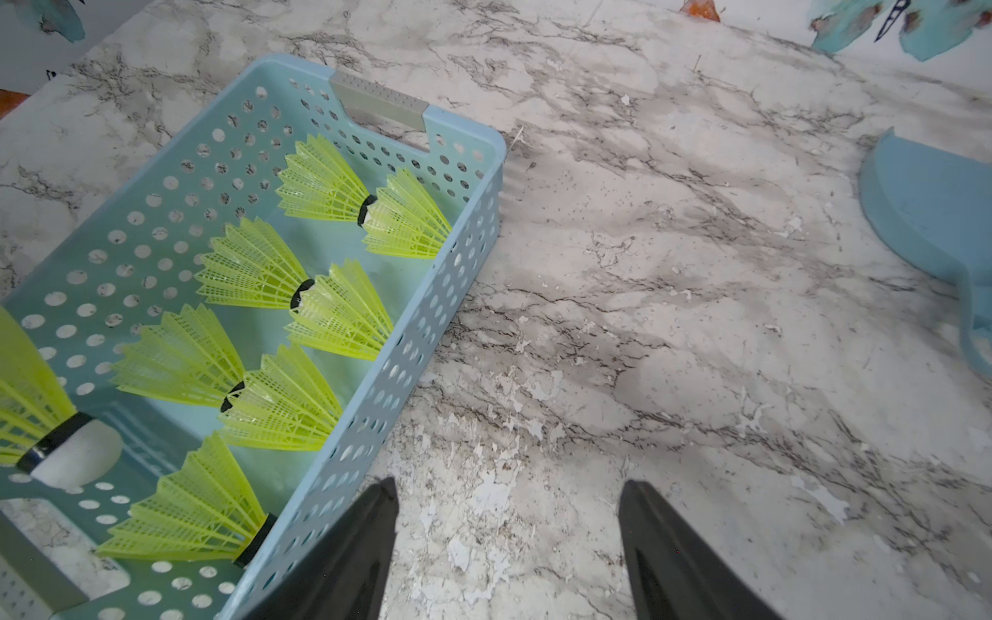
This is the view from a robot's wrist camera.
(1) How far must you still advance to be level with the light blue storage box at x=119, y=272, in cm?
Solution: 13.8cm.
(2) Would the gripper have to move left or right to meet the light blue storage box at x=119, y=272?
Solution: Left.
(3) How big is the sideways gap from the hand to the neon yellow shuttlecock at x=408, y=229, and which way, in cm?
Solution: 6.5cm to the left.
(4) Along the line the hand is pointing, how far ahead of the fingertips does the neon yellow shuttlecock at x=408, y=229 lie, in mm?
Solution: 180mm.
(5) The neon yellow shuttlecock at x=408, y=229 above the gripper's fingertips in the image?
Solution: Yes.
